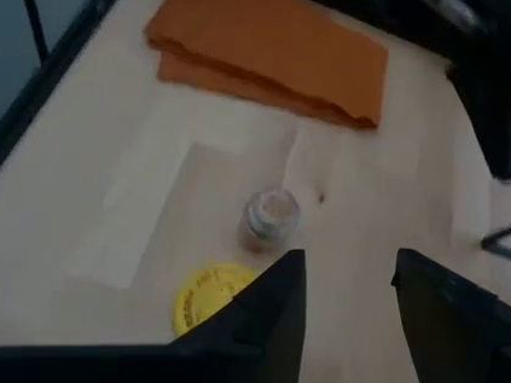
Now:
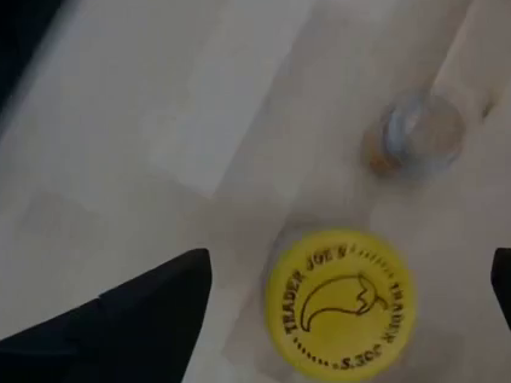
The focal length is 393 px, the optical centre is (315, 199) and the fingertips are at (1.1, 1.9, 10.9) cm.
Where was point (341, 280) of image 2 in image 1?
[217, 287]
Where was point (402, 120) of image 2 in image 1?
[255, 204]
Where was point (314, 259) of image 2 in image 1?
[201, 279]
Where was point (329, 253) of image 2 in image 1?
[209, 274]
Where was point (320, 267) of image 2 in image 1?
[205, 284]
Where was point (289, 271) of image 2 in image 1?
[186, 292]
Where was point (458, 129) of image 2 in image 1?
[291, 205]
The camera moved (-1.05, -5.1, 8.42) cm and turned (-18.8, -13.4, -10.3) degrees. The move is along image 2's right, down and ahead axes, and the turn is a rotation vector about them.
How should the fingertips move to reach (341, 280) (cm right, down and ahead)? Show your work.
Match in image 1: (217, 287)
Lens distortion: small
With the camera's turn undone = (217, 287) rotated by (18.8, 13.4, 10.3) degrees = (310, 146)
Parallax in y = 146 - 280 = -134 px
Pixels from centre = 146 - 199 = -53 px
Depth = (focal length × move down - pixels from centre × move ahead) / parallax = (393 × (-5.1) - (-53) × 8.42) / (-134) = (-2004.3 - (-446.26)) / (-134) = -1558.04 / (-134) = 11.6 cm
Right of the camera = (x - centre x) × depth / focal length = (341 - 315) × 11.6 / 393 = 0.8 cm
Down from the camera = (y - centre y) × depth / focal length = (280 - 199) × 11.6 / 393 = 2.4 cm
From the fingertips = (right, down, depth) - fingertips = (0.8, 2.4, 11.6) - (1.1, 1.9, 10.9) = (-0.3, 0.5, 0.7) cm
Is that point where the fingertips would close? yes
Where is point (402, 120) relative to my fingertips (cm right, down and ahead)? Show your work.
Match in image 1: (255, 204)
Lens distortion: small
With the camera's turn undone = (255, 204) rotated by (18.8, 13.4, 10.3) degrees = (359, 68)
Parallax in y = 68 - 120 = -52 px
Pixels from centre = 68 - 199 = -131 px
Depth = (focal length × move down - pixels from centre × move ahead) / parallax = (393 × (-5.1) - (-131) × 8.42) / (-52) = (-2004.3 - (-1103.02)) / (-52) = -901.28 / (-52) = 17.3 cm
Right of the camera = (x - centre x) × depth / focal length = (402 - 315) × 17.3 / 393 = 3.8 cm
Down from the camera = (y - centre y) × depth / focal length = (120 - 199) × 17.3 / 393 = -3.5 cm
From the fingertips = (right, down, depth) - fingertips = (3.8, -3.5, 17.3) - (1.1, 1.9, 10.9) = (2.7, -5.4, 6.4) cm
Is that point where the fingertips would close? no
